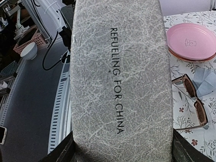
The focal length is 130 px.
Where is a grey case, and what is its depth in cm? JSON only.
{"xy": [120, 74], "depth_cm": 7.6}
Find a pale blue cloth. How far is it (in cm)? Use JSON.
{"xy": [207, 83], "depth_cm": 30.9}
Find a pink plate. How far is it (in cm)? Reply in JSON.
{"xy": [192, 42], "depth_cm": 42.0}
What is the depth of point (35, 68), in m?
0.574
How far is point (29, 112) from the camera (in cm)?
40.2
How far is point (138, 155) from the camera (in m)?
0.069
